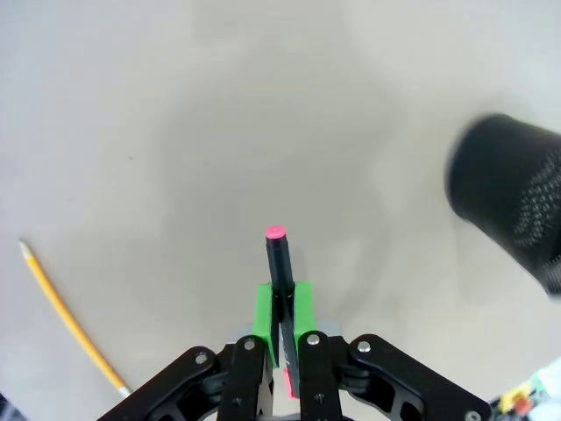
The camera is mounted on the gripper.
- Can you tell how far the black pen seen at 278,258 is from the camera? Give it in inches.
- roughly 5.7 inches
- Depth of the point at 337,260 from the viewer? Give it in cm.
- roughly 20.7 centimetres
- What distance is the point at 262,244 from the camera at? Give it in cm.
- roughly 19.7 centimetres
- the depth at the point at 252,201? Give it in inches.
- roughly 7.3 inches
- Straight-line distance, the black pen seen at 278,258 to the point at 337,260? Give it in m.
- roughly 0.073 metres
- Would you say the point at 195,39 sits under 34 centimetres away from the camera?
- yes
